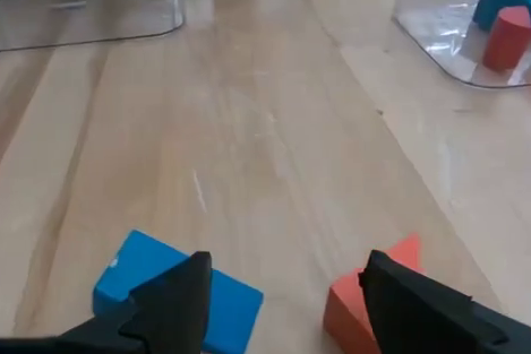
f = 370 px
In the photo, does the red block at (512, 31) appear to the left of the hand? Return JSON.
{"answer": false}

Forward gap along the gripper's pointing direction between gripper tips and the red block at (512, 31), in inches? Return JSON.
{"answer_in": 6.9}

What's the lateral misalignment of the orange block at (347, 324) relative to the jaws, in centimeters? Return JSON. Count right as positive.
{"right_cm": 2.1}

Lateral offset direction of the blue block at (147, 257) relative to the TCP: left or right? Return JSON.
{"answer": "left"}

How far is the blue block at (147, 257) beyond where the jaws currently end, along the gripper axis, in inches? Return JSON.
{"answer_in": 1.1}

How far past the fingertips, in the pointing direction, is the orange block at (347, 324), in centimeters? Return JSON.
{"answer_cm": 0.8}

